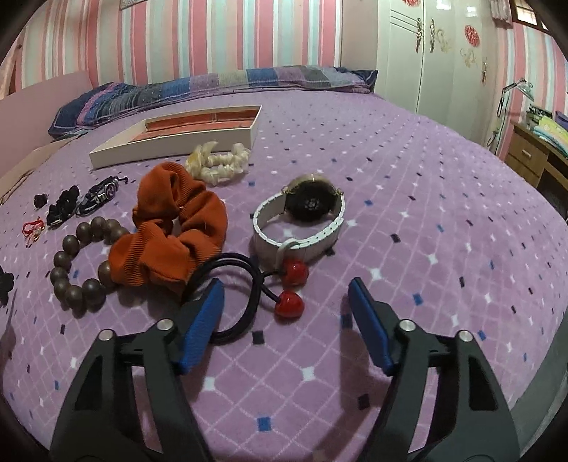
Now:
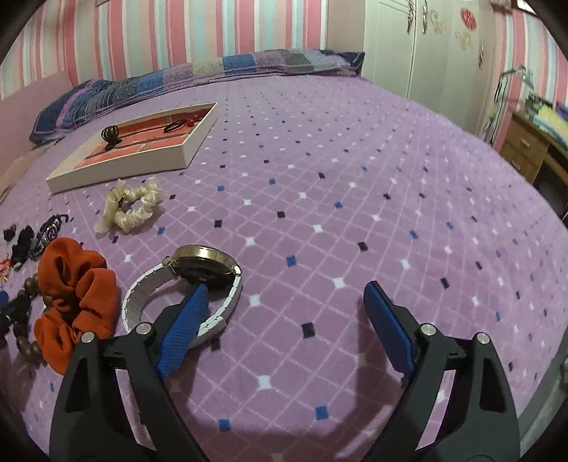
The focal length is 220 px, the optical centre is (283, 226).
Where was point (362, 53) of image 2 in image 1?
[375, 71]
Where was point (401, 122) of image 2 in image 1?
[416, 131]
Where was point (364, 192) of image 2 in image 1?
[402, 171]
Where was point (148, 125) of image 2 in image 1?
[191, 120]
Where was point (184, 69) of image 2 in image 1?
[210, 78]
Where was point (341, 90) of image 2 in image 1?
[360, 105]
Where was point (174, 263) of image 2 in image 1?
[292, 190]
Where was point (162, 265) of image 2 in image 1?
[280, 193]
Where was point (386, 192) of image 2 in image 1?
[417, 172]
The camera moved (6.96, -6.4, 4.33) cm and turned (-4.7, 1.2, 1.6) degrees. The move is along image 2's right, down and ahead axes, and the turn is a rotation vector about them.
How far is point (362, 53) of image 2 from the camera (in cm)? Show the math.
Same point in image 1: (375, 71)
Lens distortion: too large to triangulate
Depth ≈ 95.3 cm
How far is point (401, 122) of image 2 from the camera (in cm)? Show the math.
Same point in image 1: (416, 131)
Lens distortion: too large to triangulate
Depth ≈ 41.9 cm
